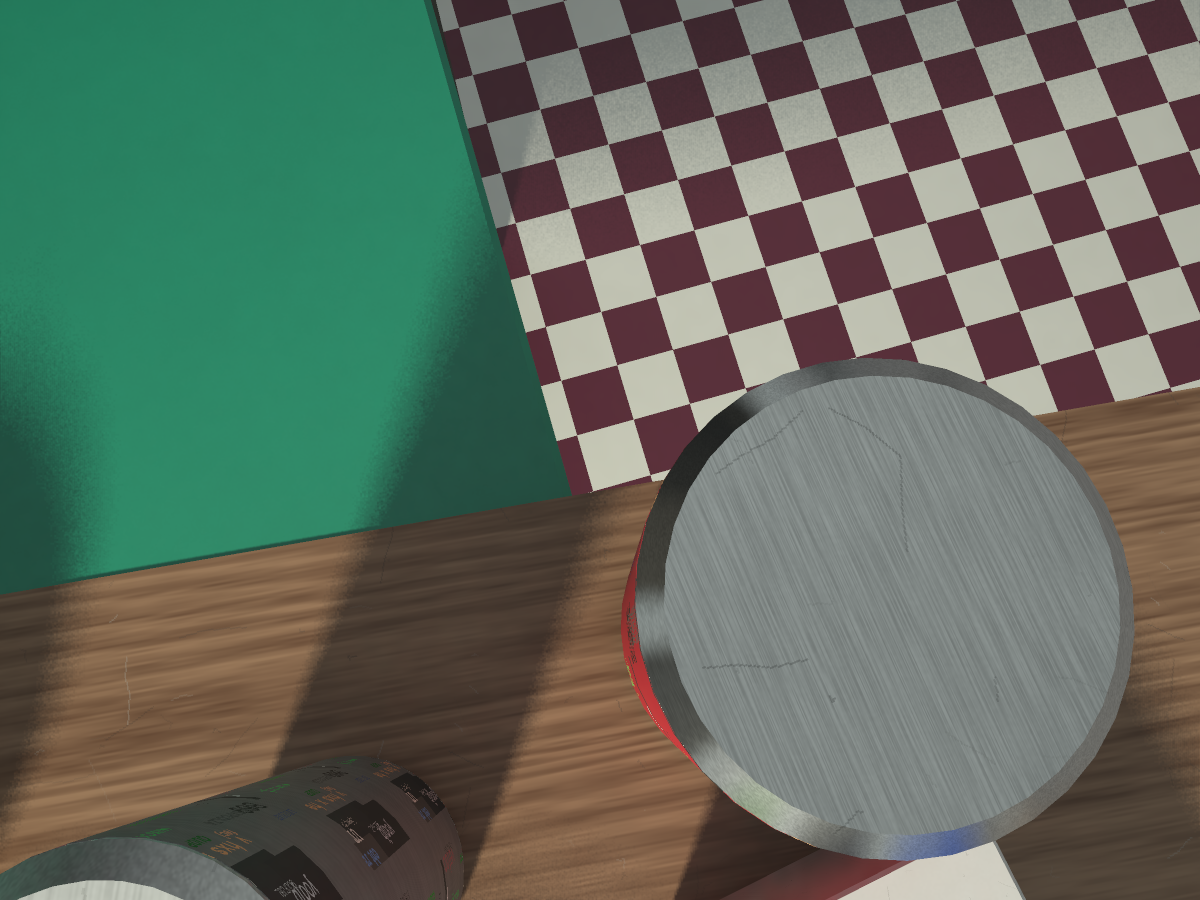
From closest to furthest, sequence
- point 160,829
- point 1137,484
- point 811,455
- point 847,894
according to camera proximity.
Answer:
1. point 160,829
2. point 811,455
3. point 847,894
4. point 1137,484

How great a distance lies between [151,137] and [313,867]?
21.7cm

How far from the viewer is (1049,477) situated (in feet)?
0.517

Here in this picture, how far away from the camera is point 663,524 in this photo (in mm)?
158

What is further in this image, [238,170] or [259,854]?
[238,170]

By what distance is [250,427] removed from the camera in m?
0.273

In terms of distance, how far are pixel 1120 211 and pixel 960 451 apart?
1.116m

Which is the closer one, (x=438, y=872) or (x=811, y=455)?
(x=811, y=455)

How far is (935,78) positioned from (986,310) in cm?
26.7

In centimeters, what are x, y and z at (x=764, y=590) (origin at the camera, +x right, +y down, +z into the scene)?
(2.4, 2.0, 15.4)

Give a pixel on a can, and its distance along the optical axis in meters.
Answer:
(881, 610), 0.154 meters

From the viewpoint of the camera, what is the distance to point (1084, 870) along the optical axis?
0.822 ft

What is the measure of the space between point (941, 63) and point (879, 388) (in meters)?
1.130

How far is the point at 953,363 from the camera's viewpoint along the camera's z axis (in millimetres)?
1091

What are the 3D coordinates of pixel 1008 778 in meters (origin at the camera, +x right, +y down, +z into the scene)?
(0.057, 0.046, 0.149)

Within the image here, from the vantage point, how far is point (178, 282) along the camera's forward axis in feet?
0.920

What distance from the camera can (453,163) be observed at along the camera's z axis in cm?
28.7

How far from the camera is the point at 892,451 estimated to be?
0.520 ft
